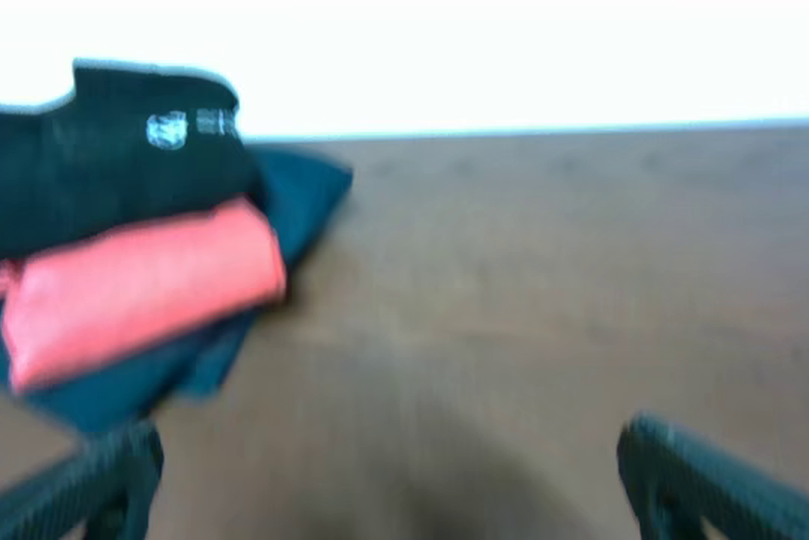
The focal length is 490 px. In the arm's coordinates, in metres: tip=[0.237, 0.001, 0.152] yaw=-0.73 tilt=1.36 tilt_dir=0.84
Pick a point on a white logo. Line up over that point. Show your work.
White logo: pixel (168, 131)
Spot straight below the gripper: below the image
Offset right in the image: about -0.137 m
Offset up in the image: about 0.234 m
Image right, in the arm's axes = (cos(yaw), sin(yaw)) = (cos(-0.73), sin(-0.73)) = (0.745, -0.667)
Image up, in the arm's axes = (-sin(yaw), cos(yaw)) = (0.667, 0.745)
Move = offset right * image right + offset up * image up = -0.137 * (0.745, -0.667) + 0.234 * (0.667, 0.745) = (0.054, 0.266) m
New position = tip + move = (0.237, 0.001) + (0.054, 0.266) = (0.291, 0.267) m
Length of the move = sqrt(0.054^2 + 0.266^2) = 0.271 m
Lined up before moving (within 0.02 m)? 0.271 >= 0.02, so no
